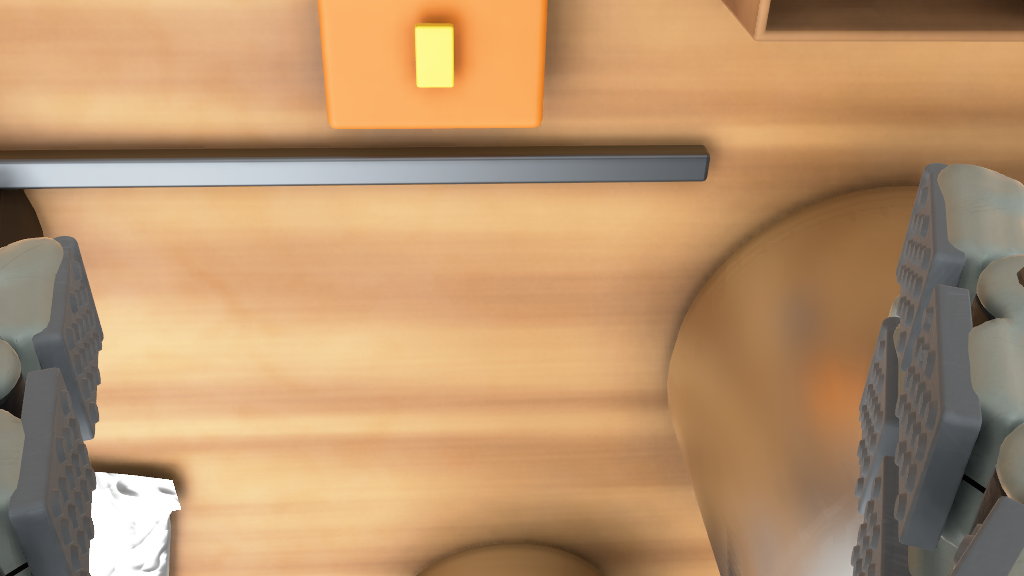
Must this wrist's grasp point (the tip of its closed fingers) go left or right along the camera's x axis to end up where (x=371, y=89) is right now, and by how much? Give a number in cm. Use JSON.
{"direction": "left", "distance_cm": 4.2}

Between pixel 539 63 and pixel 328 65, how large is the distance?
0.222ft

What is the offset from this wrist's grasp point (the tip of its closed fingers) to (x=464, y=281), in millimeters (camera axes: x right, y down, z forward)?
(-16, -3, 247)

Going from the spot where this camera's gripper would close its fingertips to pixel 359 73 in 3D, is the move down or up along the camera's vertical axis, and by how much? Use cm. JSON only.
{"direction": "up", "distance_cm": 6.9}

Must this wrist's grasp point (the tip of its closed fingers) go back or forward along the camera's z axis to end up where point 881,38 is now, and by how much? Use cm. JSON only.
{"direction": "forward", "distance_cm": 9.7}

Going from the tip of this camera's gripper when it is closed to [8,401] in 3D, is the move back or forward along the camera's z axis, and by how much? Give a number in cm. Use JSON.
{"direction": "back", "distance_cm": 3.1}

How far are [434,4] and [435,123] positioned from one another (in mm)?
40

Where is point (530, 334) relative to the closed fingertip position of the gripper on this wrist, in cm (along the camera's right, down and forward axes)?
(1.1, 1.9, 26.4)

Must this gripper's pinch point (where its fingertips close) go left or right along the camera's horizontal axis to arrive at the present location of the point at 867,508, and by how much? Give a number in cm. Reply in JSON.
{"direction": "right", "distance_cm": 4.8}

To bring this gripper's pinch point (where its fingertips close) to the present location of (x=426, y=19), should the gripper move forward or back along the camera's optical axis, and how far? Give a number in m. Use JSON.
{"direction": "forward", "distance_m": 0.159}

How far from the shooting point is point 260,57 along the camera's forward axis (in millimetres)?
336

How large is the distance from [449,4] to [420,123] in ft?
0.14

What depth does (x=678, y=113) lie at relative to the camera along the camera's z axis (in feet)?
1.18

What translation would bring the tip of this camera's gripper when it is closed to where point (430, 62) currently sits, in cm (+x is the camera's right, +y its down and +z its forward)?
(-2.2, -7.1, 15.9)

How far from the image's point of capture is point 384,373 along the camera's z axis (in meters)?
0.41

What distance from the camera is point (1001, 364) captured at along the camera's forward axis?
0.313 ft

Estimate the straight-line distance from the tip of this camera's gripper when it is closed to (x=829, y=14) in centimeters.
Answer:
15.4

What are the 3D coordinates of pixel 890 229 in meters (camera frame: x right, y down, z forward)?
(0.137, -0.021, 0.350)

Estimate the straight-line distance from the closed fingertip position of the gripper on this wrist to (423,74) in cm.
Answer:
17.7

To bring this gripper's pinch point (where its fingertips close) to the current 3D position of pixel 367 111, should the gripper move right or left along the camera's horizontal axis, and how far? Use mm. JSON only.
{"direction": "left", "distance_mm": 44}
